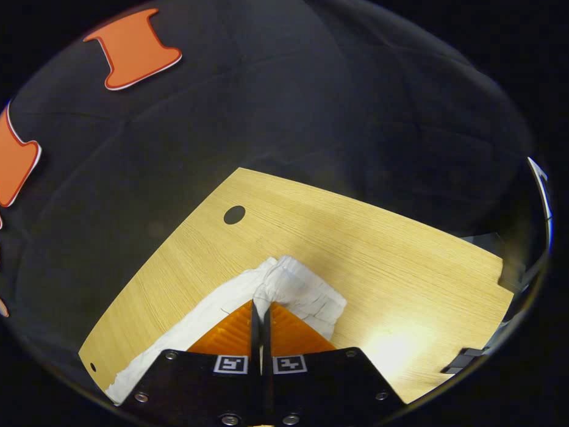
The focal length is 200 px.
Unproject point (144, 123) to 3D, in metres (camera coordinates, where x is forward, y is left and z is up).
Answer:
(0.291, 0.285, 0.223)

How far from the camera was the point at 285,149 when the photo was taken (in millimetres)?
627

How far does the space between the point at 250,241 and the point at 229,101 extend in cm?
41.5

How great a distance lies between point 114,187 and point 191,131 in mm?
235

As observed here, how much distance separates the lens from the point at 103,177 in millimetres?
268

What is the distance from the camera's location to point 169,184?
40.9 cm

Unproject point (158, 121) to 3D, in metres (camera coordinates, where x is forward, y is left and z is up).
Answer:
(0.315, 0.264, 0.235)

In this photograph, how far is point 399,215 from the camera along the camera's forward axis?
11.81 inches

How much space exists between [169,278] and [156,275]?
0.177 feet

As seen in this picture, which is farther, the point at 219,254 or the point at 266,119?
the point at 266,119

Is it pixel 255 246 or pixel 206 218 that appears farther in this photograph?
pixel 206 218

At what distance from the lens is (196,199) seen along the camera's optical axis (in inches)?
19.56

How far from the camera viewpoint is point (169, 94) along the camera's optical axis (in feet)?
0.973

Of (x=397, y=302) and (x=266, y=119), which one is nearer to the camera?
(x=397, y=302)

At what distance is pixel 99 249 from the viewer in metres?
0.290

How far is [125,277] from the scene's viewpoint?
0.370 m

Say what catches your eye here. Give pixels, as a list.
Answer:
- trousers (293, 288)

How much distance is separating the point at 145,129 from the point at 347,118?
0.598 meters
